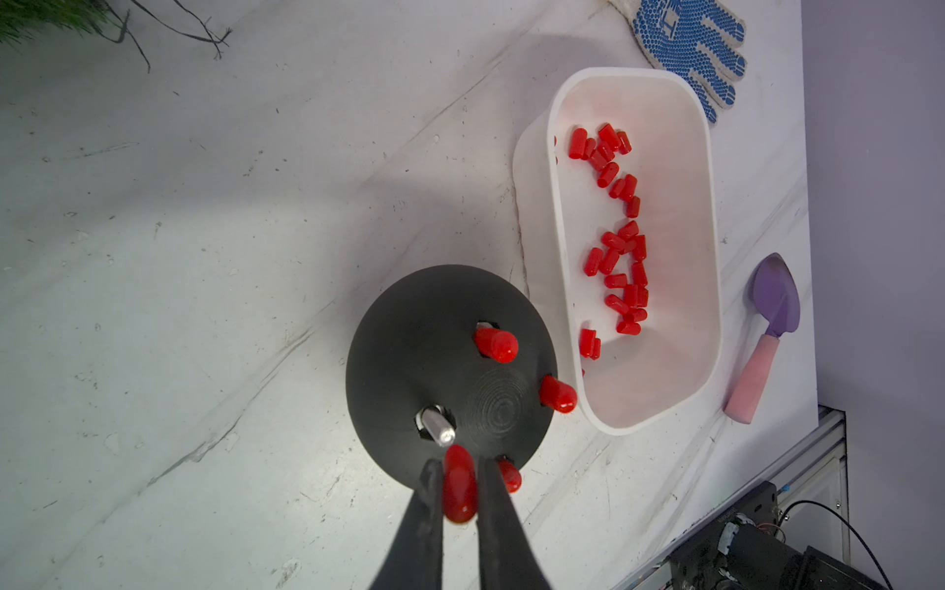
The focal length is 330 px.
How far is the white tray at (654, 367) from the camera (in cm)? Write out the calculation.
Real size ~ 16.7 cm
Opposite edges: (524, 258), (716, 241)
Size in the image = sqrt((716 - 524)**2 + (258 - 241)**2) = 193 px
Depth = focal length * real size / size in the image = 330 * 16.7 / 193 = 28.6 cm
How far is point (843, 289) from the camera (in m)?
0.497
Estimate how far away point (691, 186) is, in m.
0.285
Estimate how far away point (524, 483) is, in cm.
29.4
